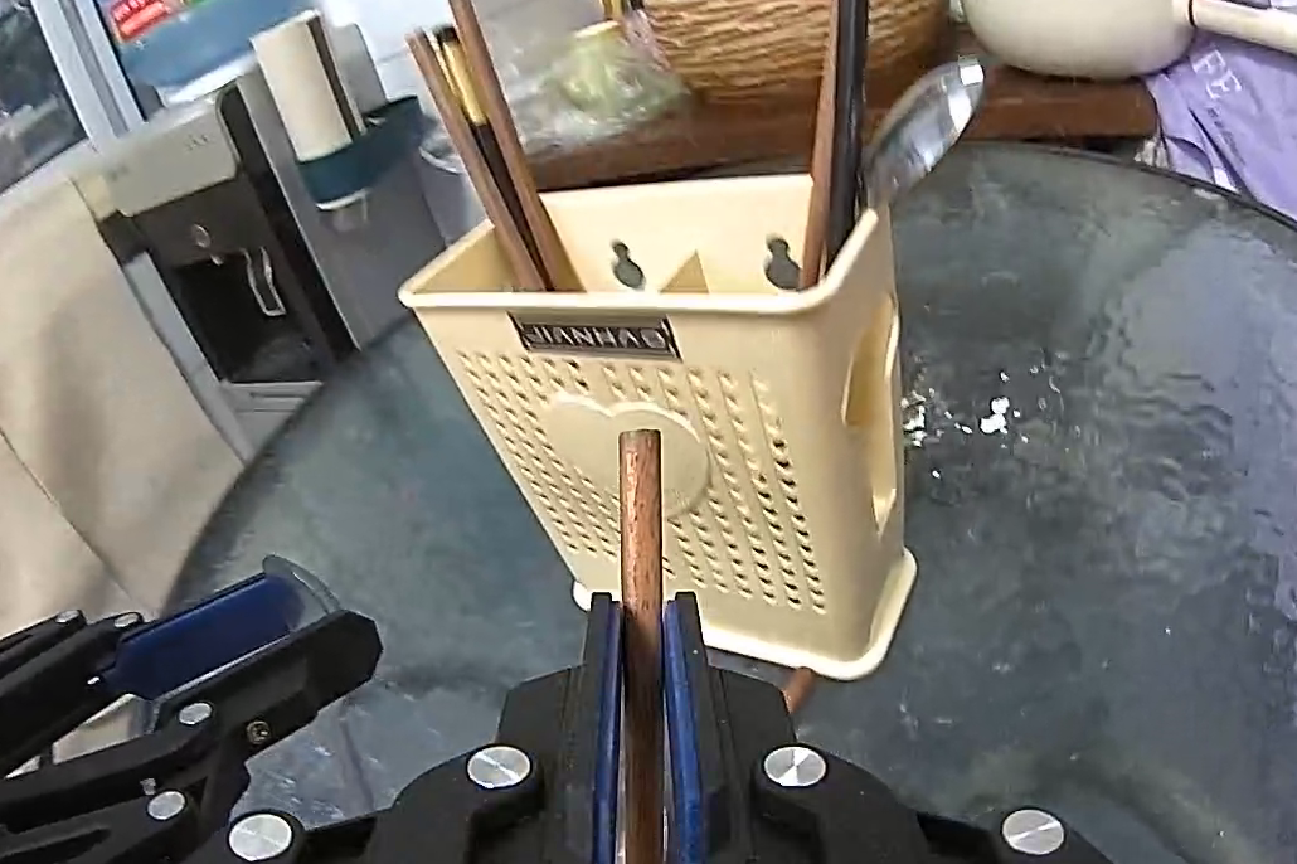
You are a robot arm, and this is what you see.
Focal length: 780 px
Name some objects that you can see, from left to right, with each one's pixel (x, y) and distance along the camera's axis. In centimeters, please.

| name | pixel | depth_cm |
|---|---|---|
| beige plastic utensil holder | [776, 412] | 19.1 |
| metal spoon | [936, 112] | 17.3 |

